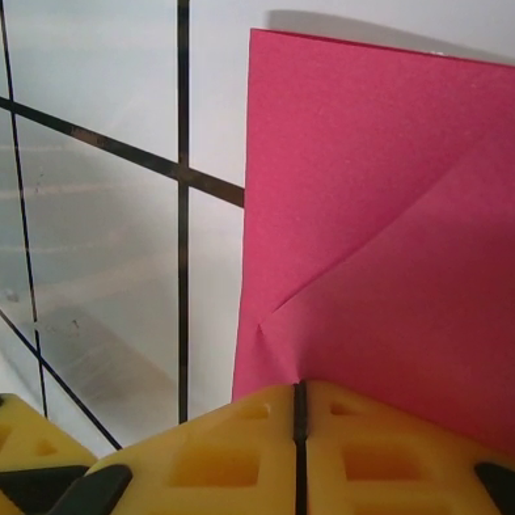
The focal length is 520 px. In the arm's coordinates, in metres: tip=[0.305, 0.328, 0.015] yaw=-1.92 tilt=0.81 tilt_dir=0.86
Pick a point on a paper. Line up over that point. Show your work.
Paper: pixel (476, 235)
Going straight down, the gripper lands at: (310, 406)
Gap right in the picture ≈ 0.030 m
Gap up in the picture ≈ 0.037 m
Picture right, in the arm's axes = (cos(yaw), sin(yaw)) = (cos(-1.92), sin(-1.92)) = (-0.342, -0.940)
Picture up, in the arm's axes = (-sin(yaw), cos(yaw)) = (0.940, -0.342)
Move = gap right * picture right + gap up * picture up = 0.030 * (-0.342, -0.940) + 0.037 * (0.940, -0.342) = (0.025, -0.041) m
Target = tip + move = (0.305, 0.328) + (0.025, -0.041) = (0.330, 0.287) m
Length of the move = sqrt(0.025^2 + (-0.041)^2) = 0.048 m
Lined up before moving (within 0.02 m)? 0.048 >= 0.02, so no
